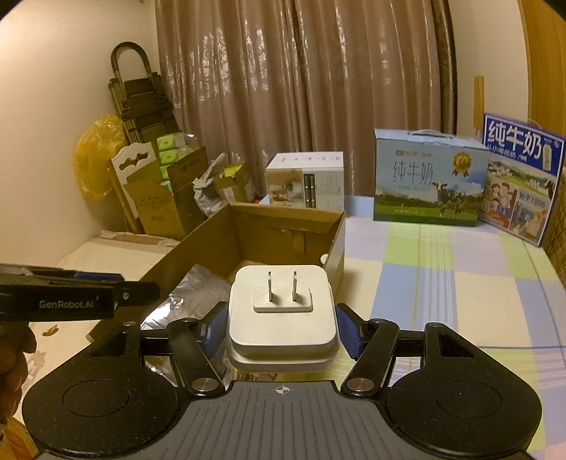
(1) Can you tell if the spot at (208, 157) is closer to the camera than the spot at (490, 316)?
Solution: No.
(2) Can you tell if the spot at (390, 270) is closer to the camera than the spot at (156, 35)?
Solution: Yes.
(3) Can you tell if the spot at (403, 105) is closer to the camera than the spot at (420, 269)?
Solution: No.
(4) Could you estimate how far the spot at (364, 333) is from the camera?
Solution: Approx. 9.4cm.
